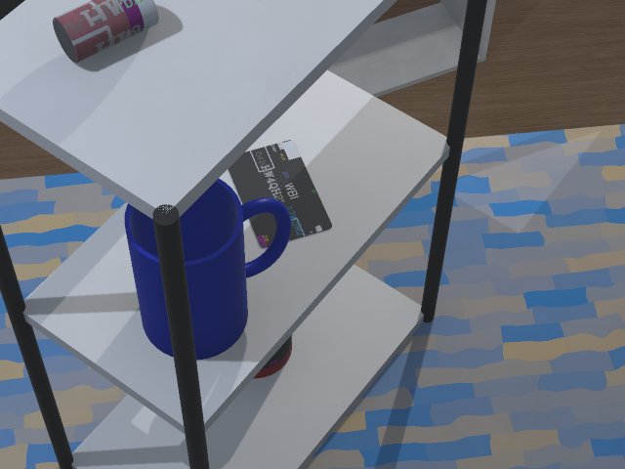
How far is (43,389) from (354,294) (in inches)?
12.63

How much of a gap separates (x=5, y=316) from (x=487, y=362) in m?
0.43

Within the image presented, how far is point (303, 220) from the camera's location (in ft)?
3.04

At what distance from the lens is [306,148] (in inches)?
37.98

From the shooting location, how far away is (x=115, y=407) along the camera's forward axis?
110.2 cm

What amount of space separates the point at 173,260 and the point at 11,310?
0.837 feet

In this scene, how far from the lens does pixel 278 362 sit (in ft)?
3.65

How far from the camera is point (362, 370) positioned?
112.6 cm

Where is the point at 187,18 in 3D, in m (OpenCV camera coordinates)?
(-0.069, -0.119, 0.713)

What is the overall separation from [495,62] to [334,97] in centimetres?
156.7

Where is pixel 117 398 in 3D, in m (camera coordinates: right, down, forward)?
(-0.168, 0.141, 1.120)

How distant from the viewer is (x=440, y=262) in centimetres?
109.1

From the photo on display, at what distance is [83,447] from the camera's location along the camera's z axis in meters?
1.08

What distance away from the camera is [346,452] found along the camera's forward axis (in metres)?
1.09

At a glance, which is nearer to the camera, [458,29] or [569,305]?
[569,305]

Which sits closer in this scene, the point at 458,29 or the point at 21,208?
the point at 21,208

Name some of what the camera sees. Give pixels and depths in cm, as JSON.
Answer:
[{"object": "card", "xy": [283, 184], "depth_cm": 94.4}]

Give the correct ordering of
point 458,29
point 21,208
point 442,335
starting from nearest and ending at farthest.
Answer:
point 442,335, point 21,208, point 458,29
